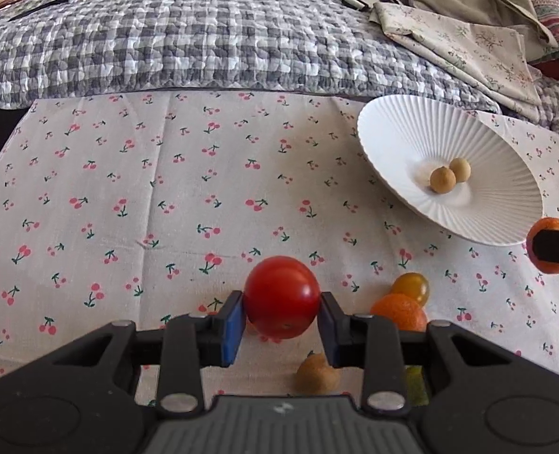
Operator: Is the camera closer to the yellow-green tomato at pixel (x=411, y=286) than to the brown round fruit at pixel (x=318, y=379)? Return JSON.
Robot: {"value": false}
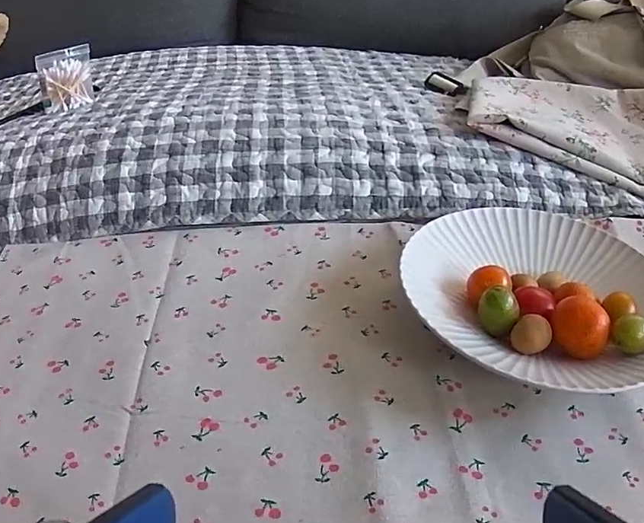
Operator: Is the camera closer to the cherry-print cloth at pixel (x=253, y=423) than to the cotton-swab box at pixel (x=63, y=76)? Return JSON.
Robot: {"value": true}
